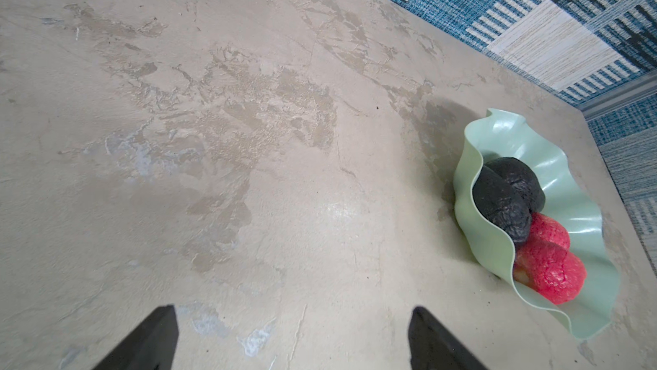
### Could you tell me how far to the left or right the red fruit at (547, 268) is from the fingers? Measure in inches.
9.9 inches to the right, approximately.

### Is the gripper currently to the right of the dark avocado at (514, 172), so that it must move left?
no

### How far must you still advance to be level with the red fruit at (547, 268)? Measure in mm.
Around 137 millimetres to go.

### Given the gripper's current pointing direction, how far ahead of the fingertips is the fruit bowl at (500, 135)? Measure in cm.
Roughly 26.1 centimetres.

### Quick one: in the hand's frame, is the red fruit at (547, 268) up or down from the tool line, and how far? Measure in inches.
The up/down offset of the red fruit at (547, 268) from the tool axis, in gripper coordinates, is 4.7 inches down.

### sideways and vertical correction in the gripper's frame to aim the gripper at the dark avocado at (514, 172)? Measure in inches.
Move the gripper 10.5 inches to the right and 2.8 inches down.

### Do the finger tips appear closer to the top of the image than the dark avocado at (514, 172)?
No.

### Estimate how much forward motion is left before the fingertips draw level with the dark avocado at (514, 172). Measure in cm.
22.7 centimetres along the approach axis.

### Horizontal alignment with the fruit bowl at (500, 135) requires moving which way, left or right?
Right, judging by the image.

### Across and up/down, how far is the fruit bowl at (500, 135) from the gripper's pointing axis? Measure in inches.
To line the gripper up with the fruit bowl at (500, 135) in its own frame, it should move 10.3 inches to the right and 1.6 inches down.

